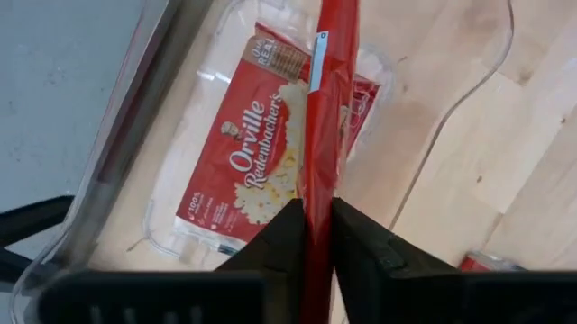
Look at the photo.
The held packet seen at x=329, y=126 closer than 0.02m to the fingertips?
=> Nope
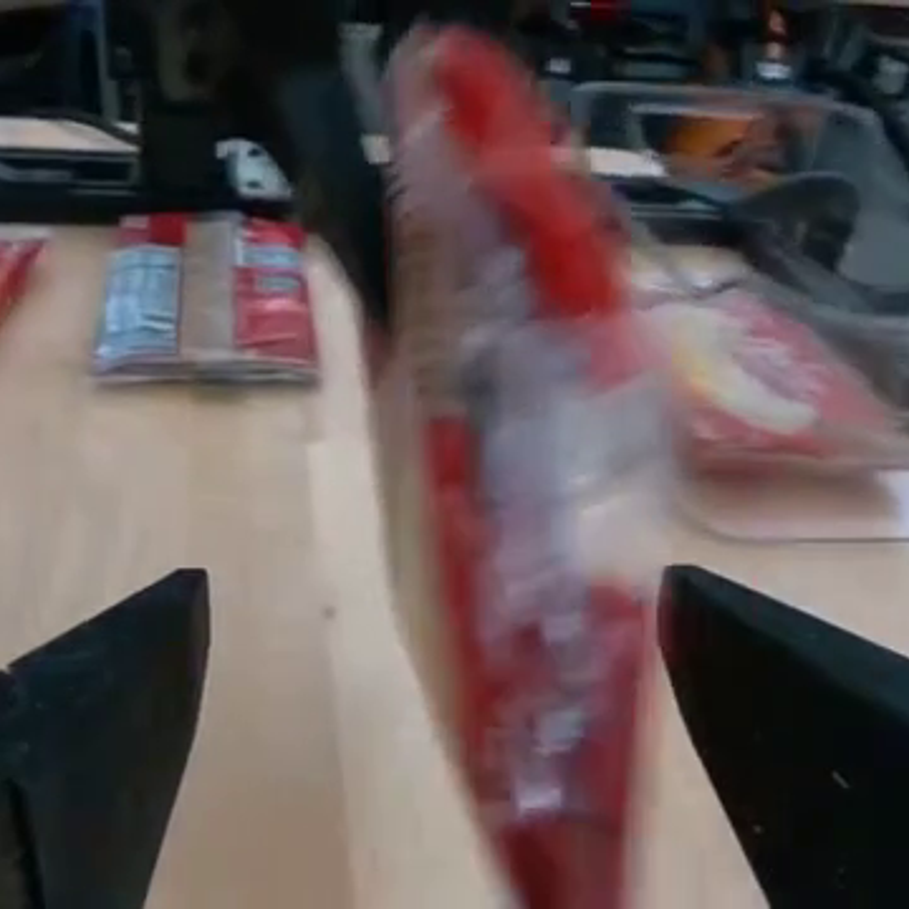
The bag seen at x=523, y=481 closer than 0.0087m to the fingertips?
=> Nope
